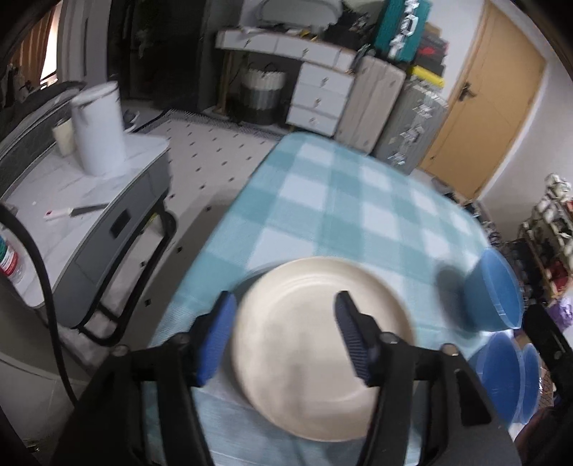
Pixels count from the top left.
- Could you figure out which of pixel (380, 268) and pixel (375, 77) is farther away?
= pixel (375, 77)
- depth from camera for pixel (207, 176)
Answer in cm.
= 102.6
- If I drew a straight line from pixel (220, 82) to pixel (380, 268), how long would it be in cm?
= 181.8
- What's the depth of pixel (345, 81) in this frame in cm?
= 112.3
